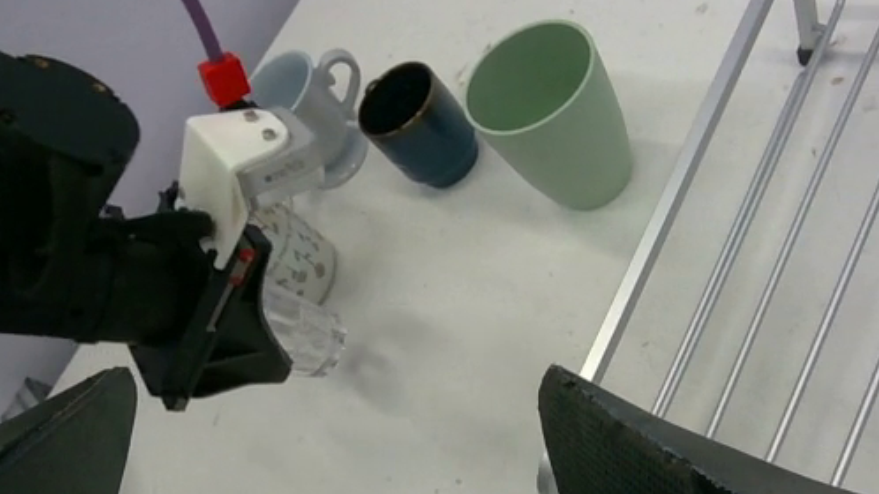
[request] In image pixel coordinates, with x growing rightward, does the pale green cup have a larger x value than the dark blue mug?
[reply] yes
[request] One person says the pale green cup is left of the dark blue mug in the camera view; another says right. Which word did the mistaken person use: left or right?
[reply] left
